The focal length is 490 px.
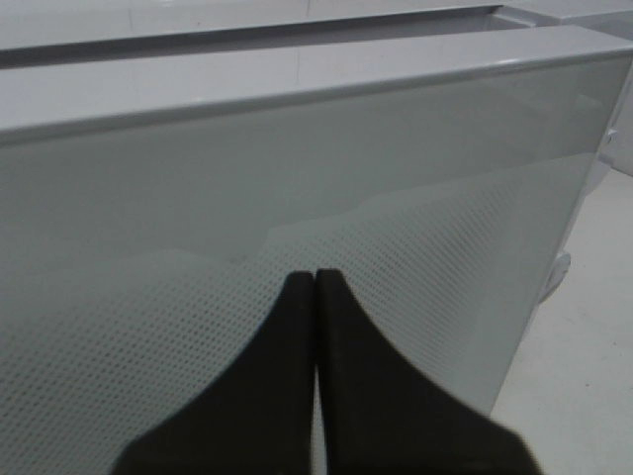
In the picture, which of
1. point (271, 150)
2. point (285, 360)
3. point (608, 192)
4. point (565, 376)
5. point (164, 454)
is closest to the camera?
point (164, 454)

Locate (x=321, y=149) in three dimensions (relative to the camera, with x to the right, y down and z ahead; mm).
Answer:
(2, -15, 113)

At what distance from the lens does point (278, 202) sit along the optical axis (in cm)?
11.3

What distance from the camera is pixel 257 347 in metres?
0.08

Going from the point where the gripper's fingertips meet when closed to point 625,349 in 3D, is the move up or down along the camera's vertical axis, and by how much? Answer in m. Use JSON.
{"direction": "down", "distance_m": 0.074}

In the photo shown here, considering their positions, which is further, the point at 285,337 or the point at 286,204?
the point at 286,204

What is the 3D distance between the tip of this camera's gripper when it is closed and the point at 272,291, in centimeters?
1.7

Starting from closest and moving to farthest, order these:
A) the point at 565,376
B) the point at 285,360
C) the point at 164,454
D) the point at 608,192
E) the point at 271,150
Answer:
the point at 164,454 → the point at 285,360 → the point at 271,150 → the point at 565,376 → the point at 608,192

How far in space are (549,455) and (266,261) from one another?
27.8 centimetres

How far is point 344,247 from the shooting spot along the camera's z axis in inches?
5.18

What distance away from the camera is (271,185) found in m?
0.11

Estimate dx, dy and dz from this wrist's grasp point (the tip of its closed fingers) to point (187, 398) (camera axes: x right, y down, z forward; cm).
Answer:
(-3.3, 1.5, 0.6)

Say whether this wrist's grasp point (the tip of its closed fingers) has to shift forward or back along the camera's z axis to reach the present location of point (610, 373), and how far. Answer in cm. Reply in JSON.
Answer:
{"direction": "forward", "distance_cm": 24.6}

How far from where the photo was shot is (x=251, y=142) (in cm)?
10.3

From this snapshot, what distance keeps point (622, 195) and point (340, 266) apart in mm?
587

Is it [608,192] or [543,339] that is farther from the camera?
[608,192]

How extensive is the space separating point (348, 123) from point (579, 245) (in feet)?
1.56

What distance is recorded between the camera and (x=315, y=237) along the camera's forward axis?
0.408 ft

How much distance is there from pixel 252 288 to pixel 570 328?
373mm

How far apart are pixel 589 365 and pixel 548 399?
56mm

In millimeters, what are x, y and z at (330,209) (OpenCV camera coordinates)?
(4, -2, 123)

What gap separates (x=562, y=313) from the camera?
1.389 feet

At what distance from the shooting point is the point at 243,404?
0.07 meters

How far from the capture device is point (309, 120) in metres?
0.11

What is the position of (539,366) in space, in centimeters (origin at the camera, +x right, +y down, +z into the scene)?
(16.9, 11.4, 37.1)

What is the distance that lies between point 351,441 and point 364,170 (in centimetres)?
7.6
